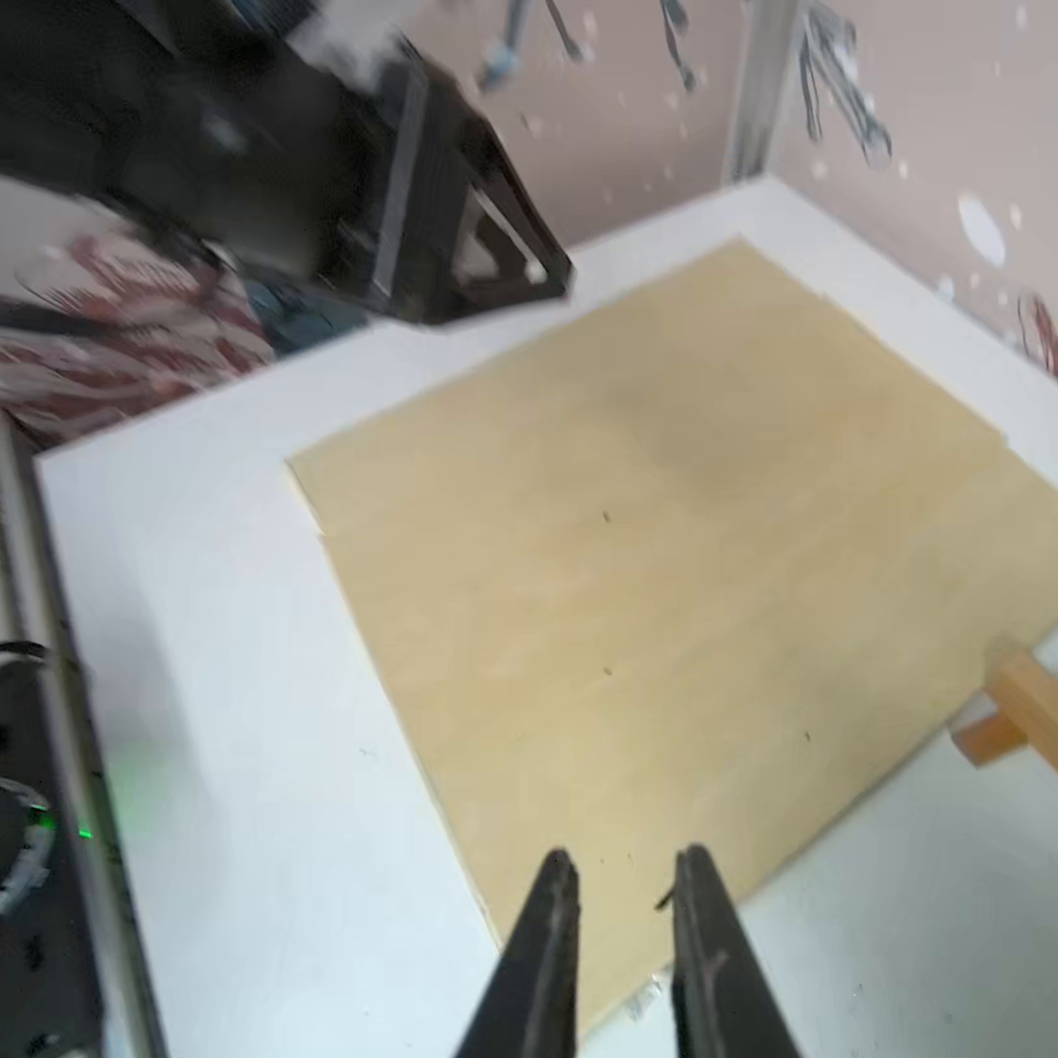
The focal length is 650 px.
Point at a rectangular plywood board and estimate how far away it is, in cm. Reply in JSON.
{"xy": [685, 550], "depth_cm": 42.0}
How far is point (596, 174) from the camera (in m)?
0.661
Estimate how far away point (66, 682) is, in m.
0.369
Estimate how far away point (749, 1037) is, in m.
0.062
